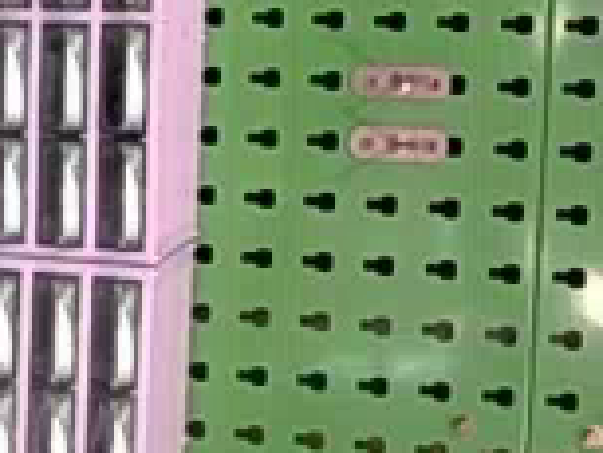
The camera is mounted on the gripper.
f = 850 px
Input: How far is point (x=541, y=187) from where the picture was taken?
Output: 69.3 cm from the camera.
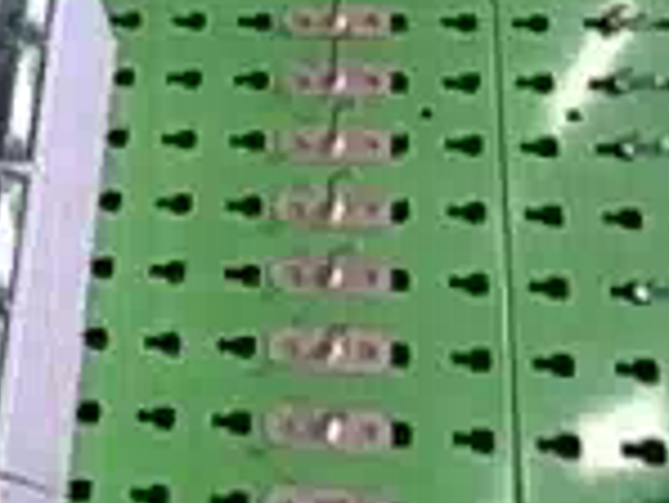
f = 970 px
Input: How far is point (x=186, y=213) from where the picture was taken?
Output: 69.4 cm from the camera.
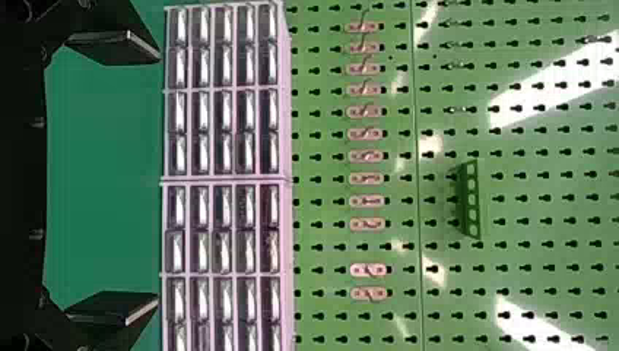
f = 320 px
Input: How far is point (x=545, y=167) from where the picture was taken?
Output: 68.1 cm from the camera.
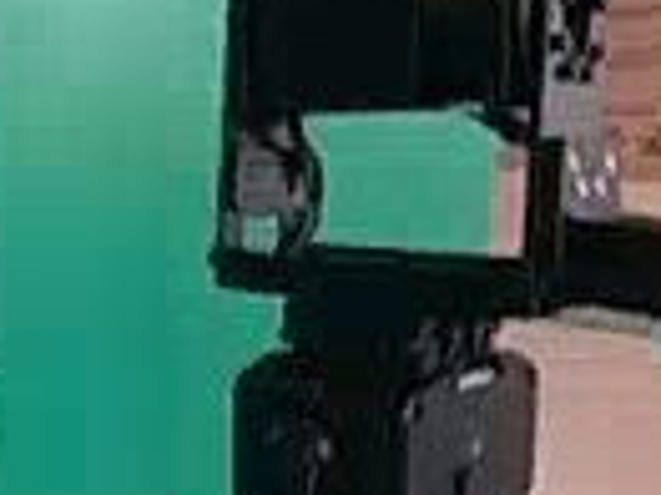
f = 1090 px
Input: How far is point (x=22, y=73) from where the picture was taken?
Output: 52.5 cm from the camera.
